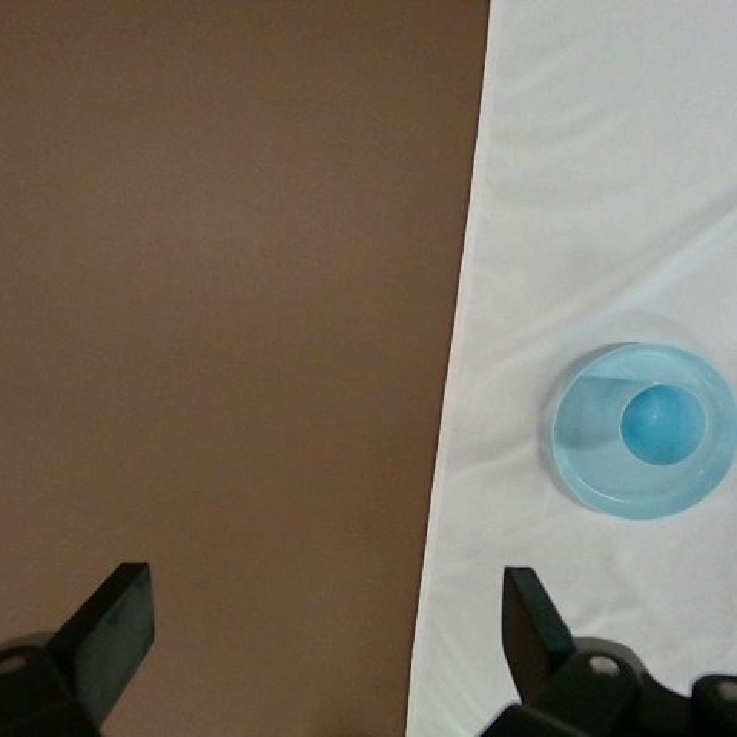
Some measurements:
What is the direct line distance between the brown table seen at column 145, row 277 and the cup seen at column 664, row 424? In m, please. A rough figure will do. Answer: Straight line: 0.56m.
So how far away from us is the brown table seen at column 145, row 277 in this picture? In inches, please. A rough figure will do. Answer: Close to 25in.
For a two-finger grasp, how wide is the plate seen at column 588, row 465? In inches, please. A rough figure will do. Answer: I'd say 7in.
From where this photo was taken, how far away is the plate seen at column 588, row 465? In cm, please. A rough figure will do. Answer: The plate seen at column 588, row 465 sits about 62cm away.
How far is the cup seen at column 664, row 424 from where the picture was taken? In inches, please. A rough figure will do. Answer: About 23in from the camera.
